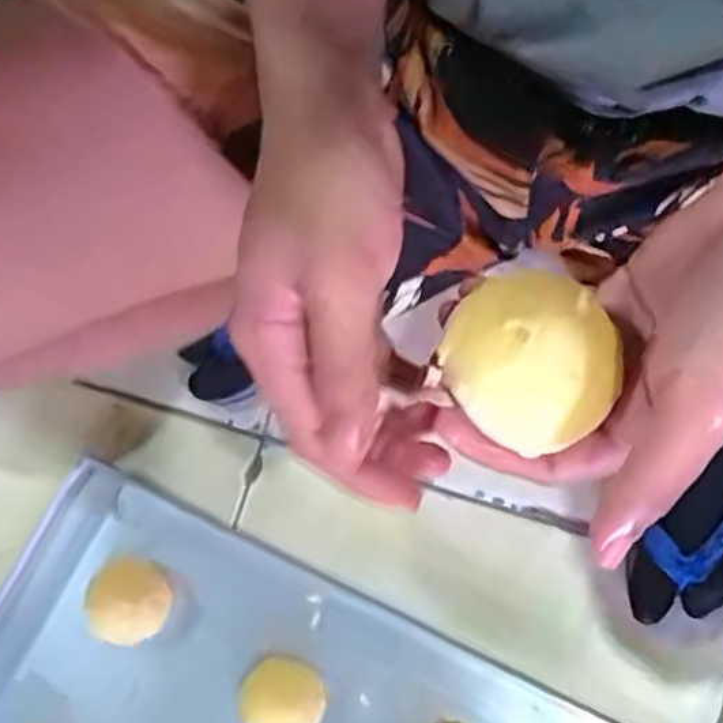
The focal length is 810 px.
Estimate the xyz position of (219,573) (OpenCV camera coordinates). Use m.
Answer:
(-0.107, 0.168, 0.652)

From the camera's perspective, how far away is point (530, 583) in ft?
1.992

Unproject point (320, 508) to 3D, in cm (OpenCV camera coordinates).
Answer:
(-2.8, 11.8, 64.9)

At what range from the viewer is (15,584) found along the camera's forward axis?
0.667 meters

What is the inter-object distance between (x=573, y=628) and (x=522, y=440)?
410mm

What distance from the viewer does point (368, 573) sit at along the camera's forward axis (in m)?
0.632

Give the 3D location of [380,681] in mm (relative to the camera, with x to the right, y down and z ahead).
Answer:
(18, 245, 614)

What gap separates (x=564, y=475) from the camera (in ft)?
0.863

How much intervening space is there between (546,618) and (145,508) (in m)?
0.327

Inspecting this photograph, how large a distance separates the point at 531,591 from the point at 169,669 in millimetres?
286

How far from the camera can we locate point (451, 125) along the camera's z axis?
37.2cm

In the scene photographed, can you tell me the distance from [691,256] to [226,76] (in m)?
0.201

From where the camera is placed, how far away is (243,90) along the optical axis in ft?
1.147

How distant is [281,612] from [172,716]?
4.43 inches

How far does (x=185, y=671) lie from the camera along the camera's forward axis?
64.0 cm

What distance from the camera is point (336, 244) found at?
0.846ft

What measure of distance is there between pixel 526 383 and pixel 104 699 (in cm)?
53.3

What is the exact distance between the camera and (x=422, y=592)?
0.620 meters
